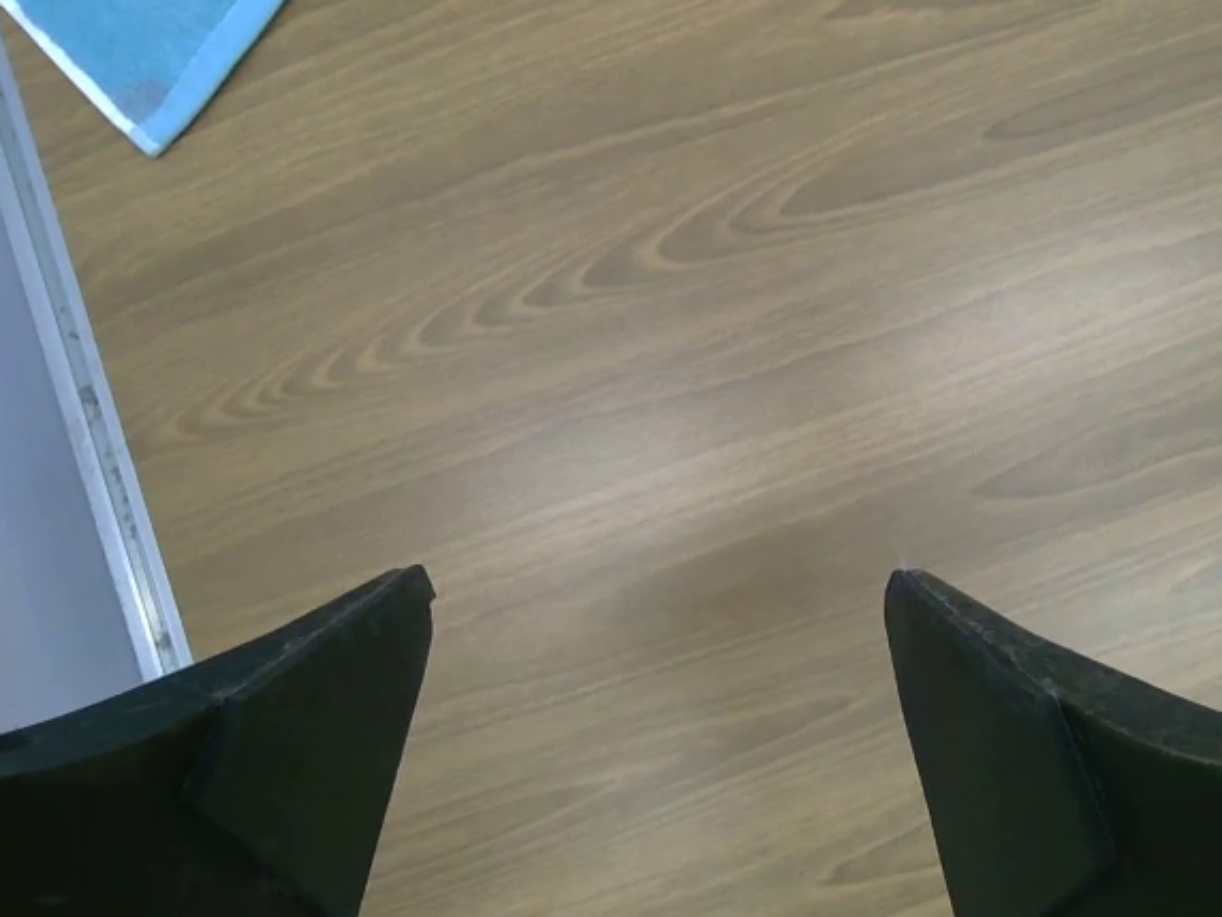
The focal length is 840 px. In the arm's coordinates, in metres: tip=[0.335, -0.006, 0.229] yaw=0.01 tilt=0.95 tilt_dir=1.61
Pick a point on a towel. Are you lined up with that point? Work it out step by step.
Towel: at (150, 41)
Where the gripper would land if lowered straight down: (701, 561)
Offset right in the image: about -0.246 m
Offset up in the image: about 0.236 m
Image right, in the arm's axes = (cos(yaw), sin(yaw)) = (cos(0.01), sin(0.01)) = (1.000, 0.010)
Image up, in the arm's axes = (-sin(yaw), cos(yaw)) = (-0.010, 1.000)
Move = offset right * image right + offset up * image up = -0.246 * (1.000, 0.010) + 0.236 * (-0.010, 1.000) = (-0.248, 0.234) m
New position = tip + move = (0.335, -0.006) + (-0.248, 0.234) = (0.087, 0.228) m
Distance to move = sqrt((-0.248)^2 + 0.234^2) = 0.341 m
Lined up (within 0.02 m)? 0.341 >= 0.02, so no
